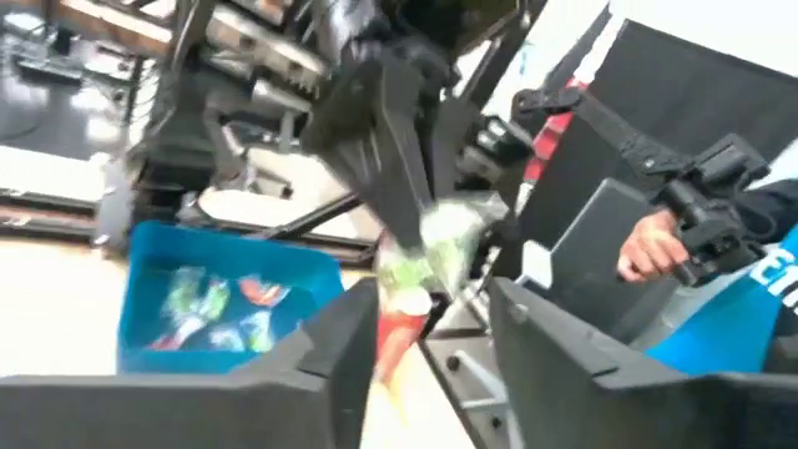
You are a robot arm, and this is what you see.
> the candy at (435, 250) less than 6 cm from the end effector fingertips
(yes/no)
Yes
